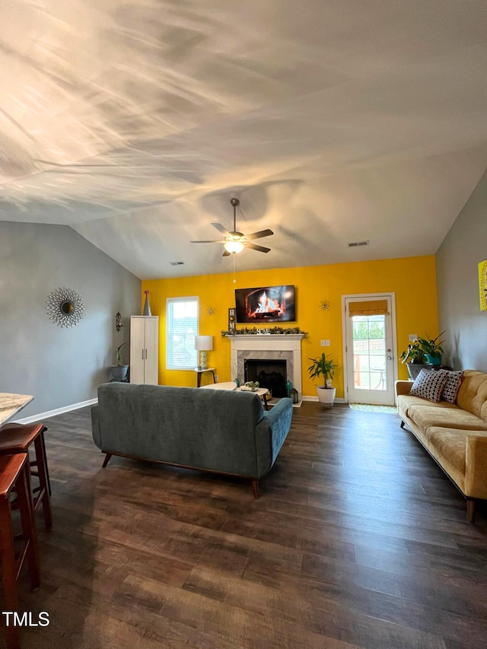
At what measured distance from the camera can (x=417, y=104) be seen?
199 centimetres

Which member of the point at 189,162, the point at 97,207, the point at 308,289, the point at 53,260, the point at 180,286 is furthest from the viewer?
the point at 180,286

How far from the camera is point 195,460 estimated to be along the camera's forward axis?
2.35 metres

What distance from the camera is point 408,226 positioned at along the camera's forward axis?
14.0 ft

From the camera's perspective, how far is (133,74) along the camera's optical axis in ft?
5.11

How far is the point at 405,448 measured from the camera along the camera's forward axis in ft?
10.2

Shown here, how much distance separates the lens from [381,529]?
1.84m

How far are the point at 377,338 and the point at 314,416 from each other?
2018mm

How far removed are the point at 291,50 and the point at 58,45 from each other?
4.09 ft

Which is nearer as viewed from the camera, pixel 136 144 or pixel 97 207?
pixel 136 144

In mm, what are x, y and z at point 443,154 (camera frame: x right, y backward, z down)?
(2329, -3045, -1987)

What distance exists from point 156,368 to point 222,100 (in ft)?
17.9

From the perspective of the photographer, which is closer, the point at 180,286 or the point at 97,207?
the point at 97,207

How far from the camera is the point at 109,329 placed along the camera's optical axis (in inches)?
226

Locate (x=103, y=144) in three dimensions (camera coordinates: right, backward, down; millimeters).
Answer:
(-1180, -2207, -1524)

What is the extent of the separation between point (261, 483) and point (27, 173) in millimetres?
3728

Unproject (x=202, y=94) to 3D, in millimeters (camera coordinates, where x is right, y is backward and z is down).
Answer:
(-272, -1743, -1534)

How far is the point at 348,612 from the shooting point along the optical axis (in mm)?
1274

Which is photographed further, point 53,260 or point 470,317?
point 53,260

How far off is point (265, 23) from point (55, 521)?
3.41 meters

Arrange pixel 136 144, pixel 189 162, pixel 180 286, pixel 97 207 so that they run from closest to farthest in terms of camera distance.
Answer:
pixel 136 144 → pixel 189 162 → pixel 97 207 → pixel 180 286

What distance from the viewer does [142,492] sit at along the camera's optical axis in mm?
2285

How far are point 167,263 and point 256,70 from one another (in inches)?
188
